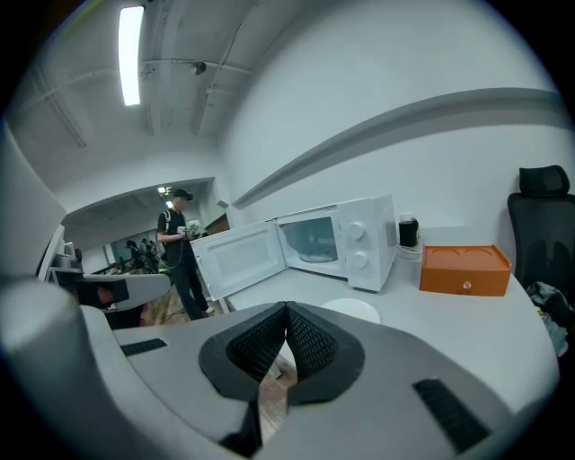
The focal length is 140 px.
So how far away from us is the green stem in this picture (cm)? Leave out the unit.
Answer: green stem not found
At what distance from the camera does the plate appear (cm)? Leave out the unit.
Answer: 28.2
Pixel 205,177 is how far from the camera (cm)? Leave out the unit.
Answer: 235.7
